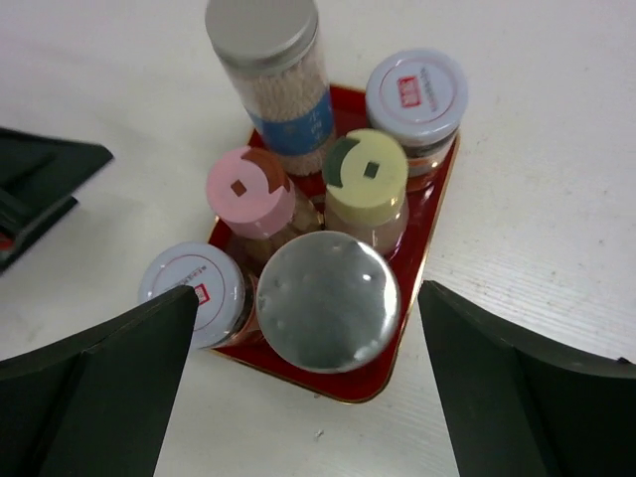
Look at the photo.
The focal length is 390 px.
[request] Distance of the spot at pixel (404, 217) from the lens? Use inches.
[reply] 10.8 in
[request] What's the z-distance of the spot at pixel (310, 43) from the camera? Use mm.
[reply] 201 mm
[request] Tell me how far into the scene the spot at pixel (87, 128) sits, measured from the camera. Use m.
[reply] 0.379 m
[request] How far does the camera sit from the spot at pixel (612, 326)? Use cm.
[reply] 27.7 cm
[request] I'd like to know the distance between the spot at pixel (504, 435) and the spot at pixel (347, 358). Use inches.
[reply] 3.1 in
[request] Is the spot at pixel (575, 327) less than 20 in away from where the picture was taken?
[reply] Yep
